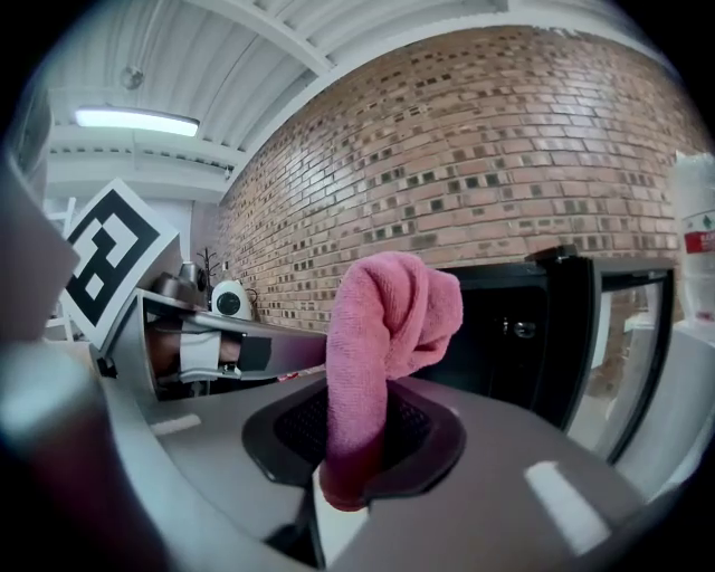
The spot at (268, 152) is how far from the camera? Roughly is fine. Depth: 113 centimeters.
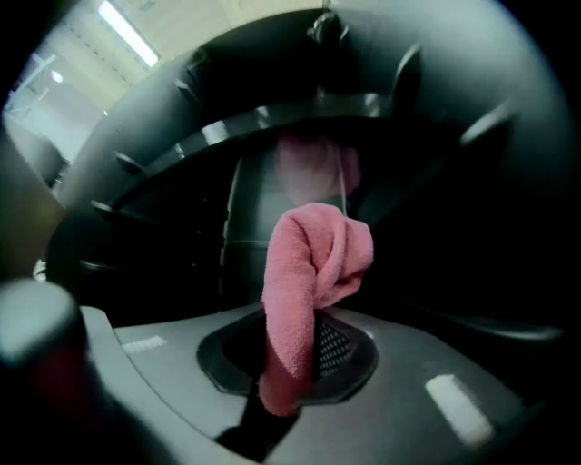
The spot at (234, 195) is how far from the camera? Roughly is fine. Depth: 35 centimeters.
